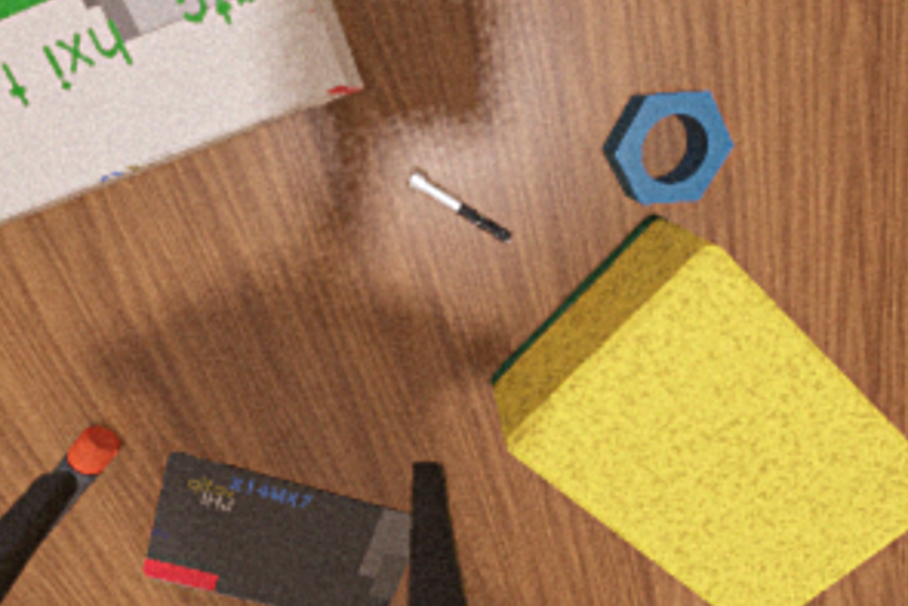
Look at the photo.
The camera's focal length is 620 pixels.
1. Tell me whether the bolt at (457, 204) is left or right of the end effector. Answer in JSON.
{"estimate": "right"}
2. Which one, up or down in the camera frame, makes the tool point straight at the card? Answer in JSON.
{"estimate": "down"}
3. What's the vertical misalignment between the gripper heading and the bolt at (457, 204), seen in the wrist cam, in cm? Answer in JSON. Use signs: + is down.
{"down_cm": -1.9}
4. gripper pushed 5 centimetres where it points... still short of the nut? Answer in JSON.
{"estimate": true}
